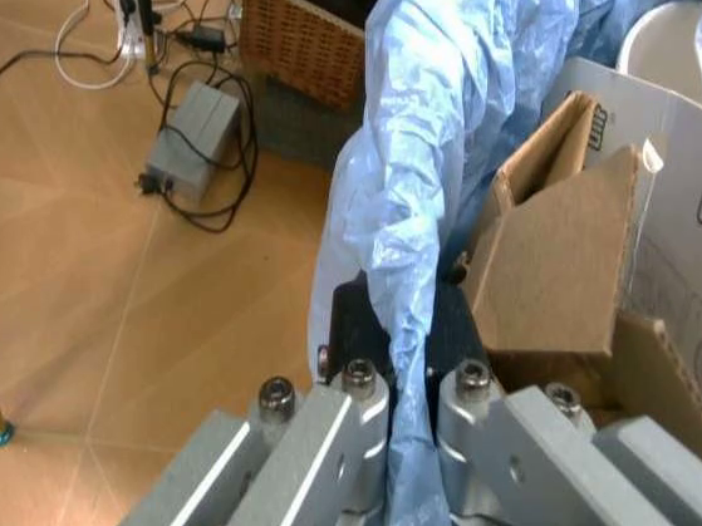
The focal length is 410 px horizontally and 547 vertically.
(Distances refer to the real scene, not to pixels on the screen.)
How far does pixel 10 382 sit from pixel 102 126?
1.633 feet

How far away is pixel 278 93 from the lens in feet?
3.346

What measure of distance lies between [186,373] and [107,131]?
20.78 inches

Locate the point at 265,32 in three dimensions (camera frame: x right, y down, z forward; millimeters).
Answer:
(-192, -392, 932)

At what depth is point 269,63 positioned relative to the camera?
978 millimetres

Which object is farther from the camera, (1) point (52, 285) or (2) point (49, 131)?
(2) point (49, 131)

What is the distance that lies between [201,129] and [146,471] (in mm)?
588

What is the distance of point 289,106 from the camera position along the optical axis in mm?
1018

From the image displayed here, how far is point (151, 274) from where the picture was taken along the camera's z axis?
2.832 feet

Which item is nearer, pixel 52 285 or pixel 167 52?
pixel 52 285

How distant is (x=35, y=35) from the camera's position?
1.090m

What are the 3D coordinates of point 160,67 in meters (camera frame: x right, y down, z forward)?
(-0.520, -0.401, 1.125)

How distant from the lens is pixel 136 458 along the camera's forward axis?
70.8cm

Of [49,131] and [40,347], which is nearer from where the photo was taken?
[40,347]

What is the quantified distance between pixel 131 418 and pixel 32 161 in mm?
530

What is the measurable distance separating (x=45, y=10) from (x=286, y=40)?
28.86 inches

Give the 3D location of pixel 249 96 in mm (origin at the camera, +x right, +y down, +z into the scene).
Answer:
(-278, -344, 1133)

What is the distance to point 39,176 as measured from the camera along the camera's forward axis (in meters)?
0.909

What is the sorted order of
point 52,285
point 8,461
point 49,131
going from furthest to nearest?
point 49,131 > point 52,285 > point 8,461

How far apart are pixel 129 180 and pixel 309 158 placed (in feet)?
1.409

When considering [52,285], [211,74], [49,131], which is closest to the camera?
[52,285]

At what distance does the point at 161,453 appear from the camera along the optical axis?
718 mm

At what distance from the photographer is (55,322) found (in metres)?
0.779
